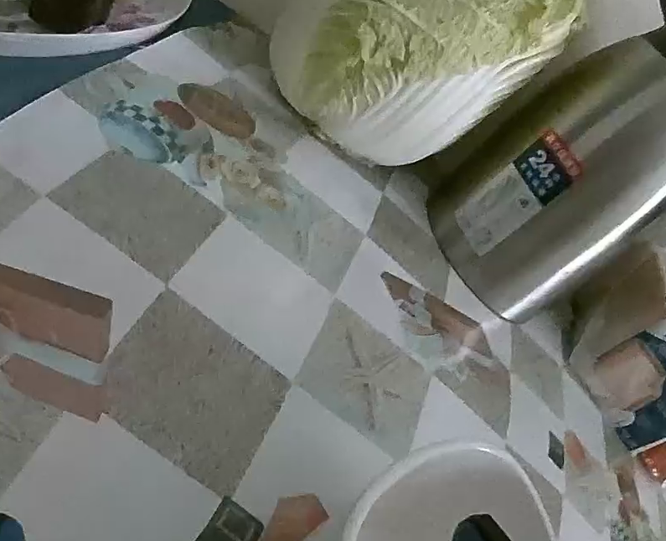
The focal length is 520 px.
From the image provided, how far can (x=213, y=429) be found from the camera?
17.8cm

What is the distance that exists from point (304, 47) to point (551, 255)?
0.206 metres

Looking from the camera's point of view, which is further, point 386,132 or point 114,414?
point 386,132

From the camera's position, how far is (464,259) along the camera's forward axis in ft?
1.171

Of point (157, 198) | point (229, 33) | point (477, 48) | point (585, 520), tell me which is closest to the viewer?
point (157, 198)

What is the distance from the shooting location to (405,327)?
281 mm

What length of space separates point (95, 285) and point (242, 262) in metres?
0.073

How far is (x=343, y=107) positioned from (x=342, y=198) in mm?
58

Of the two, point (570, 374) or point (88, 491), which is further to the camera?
point (570, 374)

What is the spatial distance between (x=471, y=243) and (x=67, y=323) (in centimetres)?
26.9

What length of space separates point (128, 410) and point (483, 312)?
26.2cm

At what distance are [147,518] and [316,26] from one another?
268 mm

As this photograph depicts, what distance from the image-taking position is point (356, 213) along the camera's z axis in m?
0.319

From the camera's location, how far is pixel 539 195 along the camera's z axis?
314mm

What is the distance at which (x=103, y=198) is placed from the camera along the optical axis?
0.690 feet

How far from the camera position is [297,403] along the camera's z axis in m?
0.209

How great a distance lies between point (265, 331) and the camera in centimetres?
22.1

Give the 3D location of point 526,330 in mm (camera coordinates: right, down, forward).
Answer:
(153, 40, 382)

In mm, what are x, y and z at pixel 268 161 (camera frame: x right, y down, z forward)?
(-36, -65, 297)

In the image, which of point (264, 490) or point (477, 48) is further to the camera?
point (477, 48)

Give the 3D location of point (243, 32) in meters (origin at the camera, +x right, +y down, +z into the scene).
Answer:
(-0.065, -0.202, 0.393)

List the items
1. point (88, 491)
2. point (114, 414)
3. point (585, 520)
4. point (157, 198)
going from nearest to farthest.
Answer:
point (88, 491) < point (114, 414) < point (157, 198) < point (585, 520)

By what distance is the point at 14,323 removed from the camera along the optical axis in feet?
0.506
